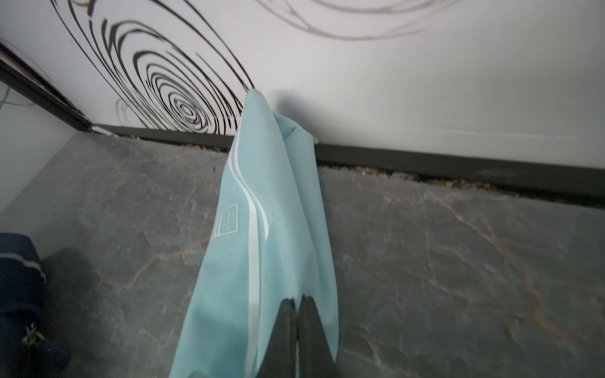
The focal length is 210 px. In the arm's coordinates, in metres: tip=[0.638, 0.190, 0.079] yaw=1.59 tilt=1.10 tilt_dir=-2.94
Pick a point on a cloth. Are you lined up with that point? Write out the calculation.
Cloth: pixel (246, 252)
Going straight down, the gripper lands at: (324, 318)
Offset right in the picture ≈ -0.046 m
Offset up in the picture ≈ 0.039 m
Picture right, in the arm's axes = (cos(yaw), sin(yaw)) = (cos(1.59), sin(1.59)) = (-0.019, 1.000)
Picture up, in the arm's axes = (-sin(yaw), cos(yaw)) = (-1.000, -0.019)
Move = offset right × picture right + offset up × picture up = -0.046 × (-0.019, 1.000) + 0.039 × (-1.000, -0.019) = (-0.038, -0.047) m
Target = tip + move = (0.638, 0.190) + (-0.038, -0.047) = (0.600, 0.143) m
Length of the move = √((-0.038)² + (-0.047)²) = 0.060 m
Lined up (within 0.02 m)? 0.060 ≥ 0.02, so no
